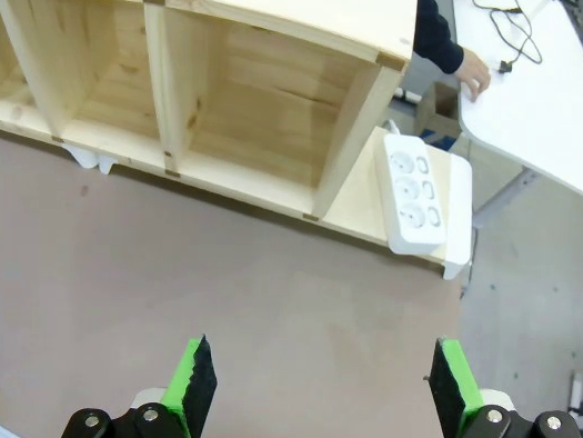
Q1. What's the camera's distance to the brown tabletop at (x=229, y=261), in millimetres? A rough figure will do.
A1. 539

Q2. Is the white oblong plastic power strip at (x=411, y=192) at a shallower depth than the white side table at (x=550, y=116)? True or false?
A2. True.

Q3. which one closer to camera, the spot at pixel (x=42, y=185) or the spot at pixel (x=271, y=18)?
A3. spot at pixel (x=271, y=18)

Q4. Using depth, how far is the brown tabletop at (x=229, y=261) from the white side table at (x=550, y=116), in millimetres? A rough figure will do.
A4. 882

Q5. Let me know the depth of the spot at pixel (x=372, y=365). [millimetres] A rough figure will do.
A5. 509

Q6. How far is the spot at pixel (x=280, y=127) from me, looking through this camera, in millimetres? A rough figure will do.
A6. 565

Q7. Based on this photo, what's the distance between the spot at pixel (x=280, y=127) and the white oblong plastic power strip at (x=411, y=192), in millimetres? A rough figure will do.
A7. 206

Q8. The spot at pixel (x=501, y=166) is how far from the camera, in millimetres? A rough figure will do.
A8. 2001

